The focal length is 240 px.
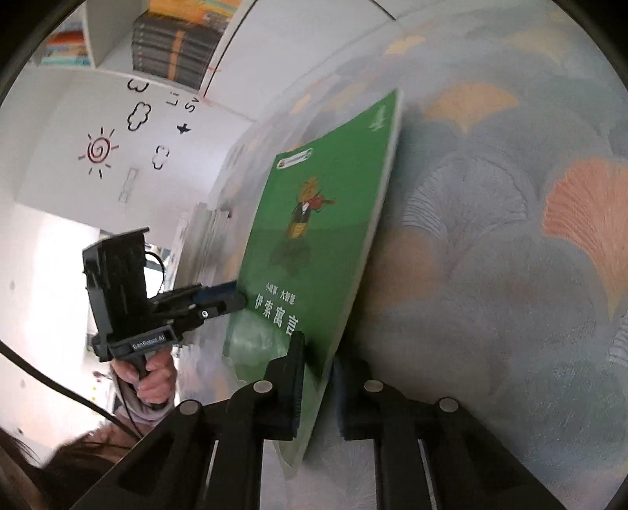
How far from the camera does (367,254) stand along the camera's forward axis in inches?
4.14

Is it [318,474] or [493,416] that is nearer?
[493,416]

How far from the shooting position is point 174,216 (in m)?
1.422

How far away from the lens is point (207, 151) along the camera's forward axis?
1.447 m

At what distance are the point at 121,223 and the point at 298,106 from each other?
5.183 ft

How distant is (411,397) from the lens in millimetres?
77

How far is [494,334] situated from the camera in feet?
0.193

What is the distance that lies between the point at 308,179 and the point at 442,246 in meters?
0.110

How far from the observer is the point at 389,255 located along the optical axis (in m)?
0.103

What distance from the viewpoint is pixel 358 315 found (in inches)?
4.28

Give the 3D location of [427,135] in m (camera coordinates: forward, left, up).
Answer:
(0.098, -0.057, 0.071)

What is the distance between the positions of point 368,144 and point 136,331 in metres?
0.215

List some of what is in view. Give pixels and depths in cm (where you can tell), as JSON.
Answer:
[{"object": "doodled white wall", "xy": [98, 151]}, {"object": "book", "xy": [322, 220], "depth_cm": 13.4}]

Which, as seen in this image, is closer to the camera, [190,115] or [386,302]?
[386,302]

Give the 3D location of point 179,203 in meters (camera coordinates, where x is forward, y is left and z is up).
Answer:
(1.419, 0.949, 0.497)

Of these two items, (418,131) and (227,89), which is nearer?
(418,131)

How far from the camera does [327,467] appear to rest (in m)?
0.092

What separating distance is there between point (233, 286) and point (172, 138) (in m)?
1.718
